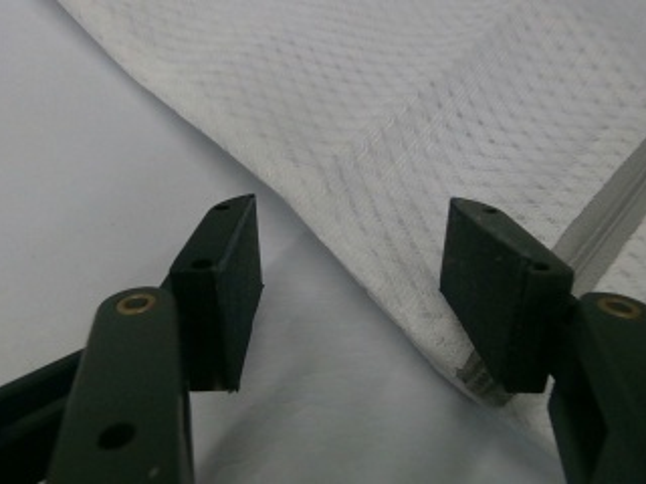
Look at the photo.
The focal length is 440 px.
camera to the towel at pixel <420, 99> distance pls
around 14.9 cm
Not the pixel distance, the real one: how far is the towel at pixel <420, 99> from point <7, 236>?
around 13.7 cm
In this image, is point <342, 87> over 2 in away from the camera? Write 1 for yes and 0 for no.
1
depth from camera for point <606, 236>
around 11.4 cm
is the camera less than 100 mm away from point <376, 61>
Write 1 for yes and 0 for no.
0
